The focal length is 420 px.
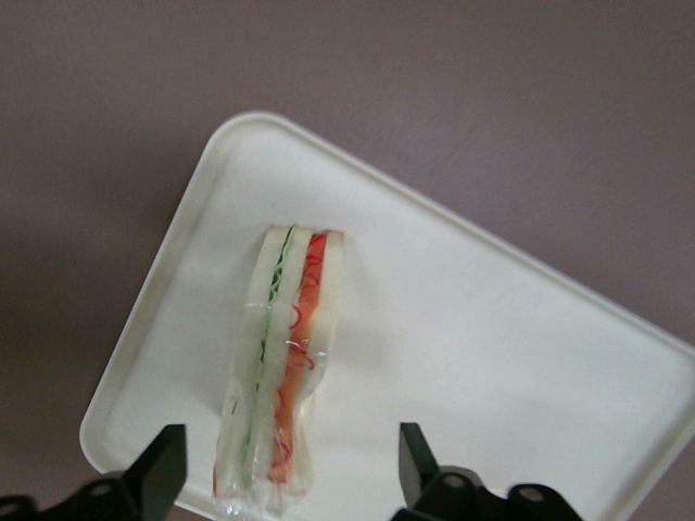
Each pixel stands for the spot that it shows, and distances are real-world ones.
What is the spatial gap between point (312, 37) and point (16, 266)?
232 millimetres

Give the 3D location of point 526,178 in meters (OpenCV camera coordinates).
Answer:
(0.112, -0.056, 0.267)

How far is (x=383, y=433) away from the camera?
0.976ft

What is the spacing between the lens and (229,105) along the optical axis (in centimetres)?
25.1

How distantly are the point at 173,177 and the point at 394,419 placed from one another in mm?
218

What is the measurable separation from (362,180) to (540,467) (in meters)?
0.246

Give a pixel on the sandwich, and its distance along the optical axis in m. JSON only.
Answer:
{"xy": [285, 347], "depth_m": 0.216}

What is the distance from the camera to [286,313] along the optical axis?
8.96 inches

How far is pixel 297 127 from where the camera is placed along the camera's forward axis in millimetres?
252

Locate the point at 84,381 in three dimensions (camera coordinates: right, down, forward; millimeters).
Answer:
(-179, 78, 281)

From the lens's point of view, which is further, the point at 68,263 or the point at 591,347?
the point at 591,347

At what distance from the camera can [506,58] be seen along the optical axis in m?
0.252

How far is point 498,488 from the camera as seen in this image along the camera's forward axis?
1.020ft

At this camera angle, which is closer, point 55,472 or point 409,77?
point 409,77

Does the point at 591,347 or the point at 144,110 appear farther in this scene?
the point at 591,347

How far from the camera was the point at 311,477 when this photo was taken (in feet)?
0.687

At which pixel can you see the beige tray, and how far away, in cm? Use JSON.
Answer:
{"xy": [489, 327], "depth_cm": 28.5}

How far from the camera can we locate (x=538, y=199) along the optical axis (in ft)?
0.884

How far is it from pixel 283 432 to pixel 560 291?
20.2 centimetres
